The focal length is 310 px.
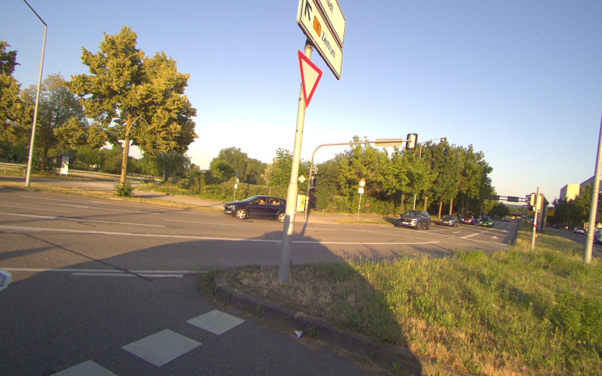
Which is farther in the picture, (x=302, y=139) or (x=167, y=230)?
(x=167, y=230)

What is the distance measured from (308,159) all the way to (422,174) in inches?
467

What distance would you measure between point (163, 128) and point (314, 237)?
1222cm

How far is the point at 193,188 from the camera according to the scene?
1376 inches

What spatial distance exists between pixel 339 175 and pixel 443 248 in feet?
76.0

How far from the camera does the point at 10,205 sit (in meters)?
10.9

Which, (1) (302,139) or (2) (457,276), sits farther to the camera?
(2) (457,276)

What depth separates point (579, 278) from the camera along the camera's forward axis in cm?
787

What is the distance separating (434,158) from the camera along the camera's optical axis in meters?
44.5

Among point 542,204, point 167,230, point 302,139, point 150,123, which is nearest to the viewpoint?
point 302,139

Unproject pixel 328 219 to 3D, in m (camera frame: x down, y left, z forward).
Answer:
(1.80, -2.15, 25.30)

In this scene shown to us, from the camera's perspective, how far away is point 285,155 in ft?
108

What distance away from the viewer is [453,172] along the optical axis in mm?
40350

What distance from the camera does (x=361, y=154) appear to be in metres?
32.1

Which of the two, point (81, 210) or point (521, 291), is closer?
point (521, 291)

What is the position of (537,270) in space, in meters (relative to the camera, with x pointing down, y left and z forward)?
(2.08, -6.87, 9.03)

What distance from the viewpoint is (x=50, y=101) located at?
27.7 m

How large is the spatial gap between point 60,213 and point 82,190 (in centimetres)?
1338

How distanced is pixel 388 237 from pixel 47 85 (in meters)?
31.5

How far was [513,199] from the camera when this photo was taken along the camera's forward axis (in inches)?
2925

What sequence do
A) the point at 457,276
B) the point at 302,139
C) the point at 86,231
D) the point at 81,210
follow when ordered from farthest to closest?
the point at 81,210, the point at 86,231, the point at 457,276, the point at 302,139

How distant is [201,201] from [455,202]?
5315cm

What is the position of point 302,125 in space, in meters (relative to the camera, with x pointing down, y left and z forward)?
(-1.07, 0.00, 4.82)
